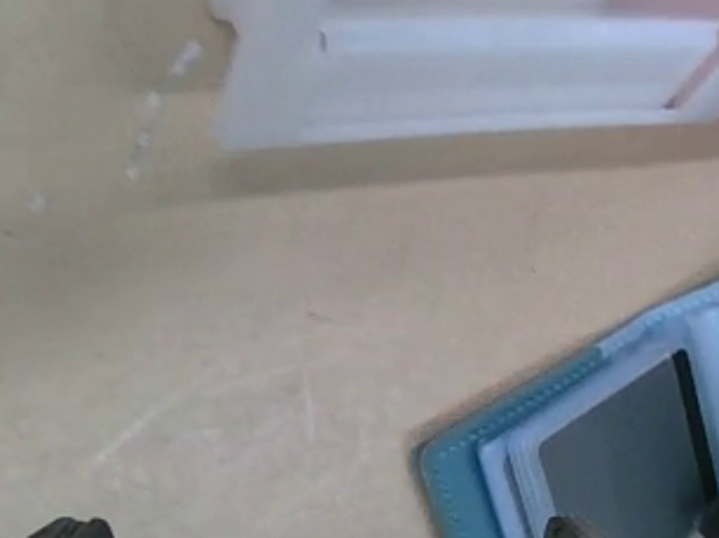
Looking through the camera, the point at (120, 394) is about 21.1 cm away.
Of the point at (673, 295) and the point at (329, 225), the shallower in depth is the point at (329, 225).
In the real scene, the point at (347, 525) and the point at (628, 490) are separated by 7.9 cm, point to point.
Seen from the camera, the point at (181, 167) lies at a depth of 21.0 cm.
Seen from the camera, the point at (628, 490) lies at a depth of 26.4 cm.
